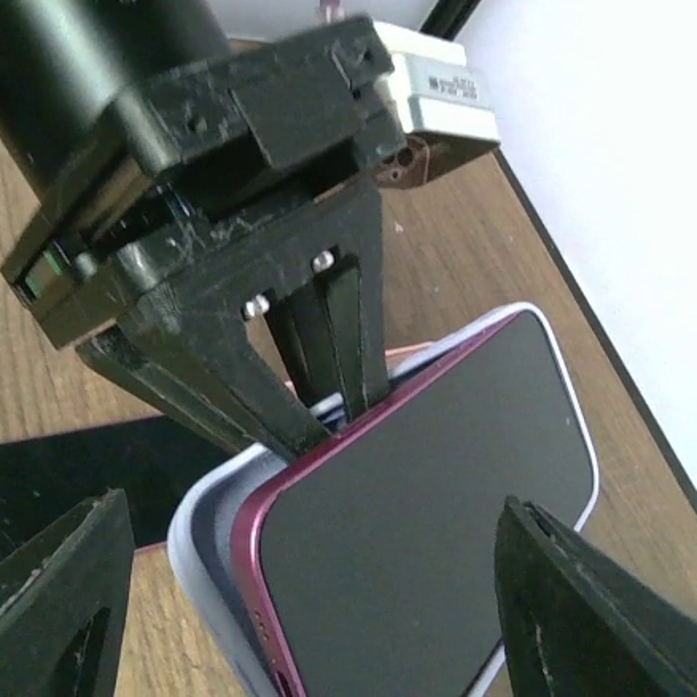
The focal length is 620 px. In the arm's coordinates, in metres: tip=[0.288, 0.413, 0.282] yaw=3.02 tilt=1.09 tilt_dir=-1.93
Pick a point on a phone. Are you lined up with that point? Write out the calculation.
Phone: at (363, 545)
Going straight down, the gripper lands at: (272, 570)
Error right in the image ≈ 0.022 m
Error up in the image ≈ 0.008 m
Image right, in the arm's axes = (cos(yaw), sin(yaw)) = (cos(3.02), sin(3.02)) = (-0.993, 0.121)
Image up, in the arm's axes = (-sin(yaw), cos(yaw)) = (-0.121, -0.993)
Move = error right * image right + error up * image up = 0.022 * (-0.993, 0.121) + 0.008 * (-0.121, -0.993) = (-0.023, -0.005) m
Goal = tip + move = (0.288, 0.413) + (-0.023, -0.005) = (0.265, 0.408) m
Distance to move = sqrt((-0.023)^2 + (-0.005)^2) = 0.024 m
Lined up (within 0.02 m)? 0.024 >= 0.02, so no
